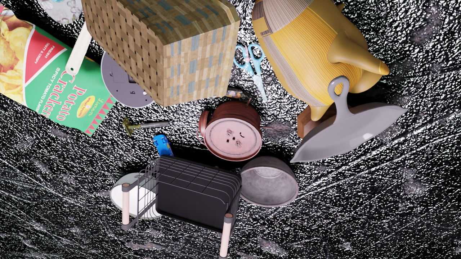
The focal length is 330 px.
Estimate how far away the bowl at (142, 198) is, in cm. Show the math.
Opposite edges: (109, 195), (155, 195)
Physical span across the view ≈ 12.3 cm
Span in the image = 155 - 109 = 46 px
Depth = focal length · physical span / span in the image = 330 · 12.3 / 46 = 88.2 cm
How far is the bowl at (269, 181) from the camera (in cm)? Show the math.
Opposite edges: (241, 185), (298, 185)
Physical span across the view ≈ 13.3 cm
Span in the image = 298 - 241 = 57 px
Depth = focal length · physical span / span in the image = 330 · 13.3 / 57 = 77.0 cm
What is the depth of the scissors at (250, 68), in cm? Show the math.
Opposite edges: (259, 45), (263, 100)
Physical span across the view ≈ 10.4 cm
Span in the image = √((263 - 259)² + (100 - 45)²) = 55 px
Depth = focal length · physical span / span in the image = 330 · 10.4 / 55 = 62.4 cm
